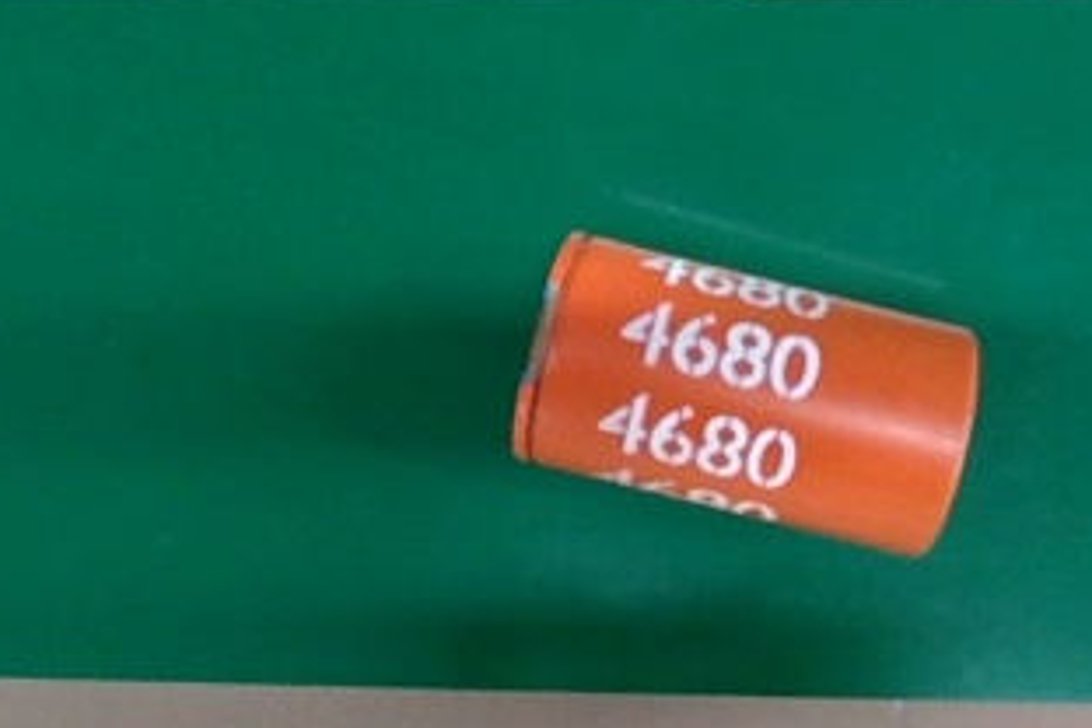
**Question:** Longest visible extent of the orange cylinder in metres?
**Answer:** Best guess, 0.070 m.

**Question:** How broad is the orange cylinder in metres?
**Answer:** Approximately 0.039 m.

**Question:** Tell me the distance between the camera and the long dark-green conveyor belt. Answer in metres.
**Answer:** It's about 0.282 m away.

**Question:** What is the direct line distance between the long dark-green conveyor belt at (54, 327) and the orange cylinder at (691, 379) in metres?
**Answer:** 0.150 m or so.

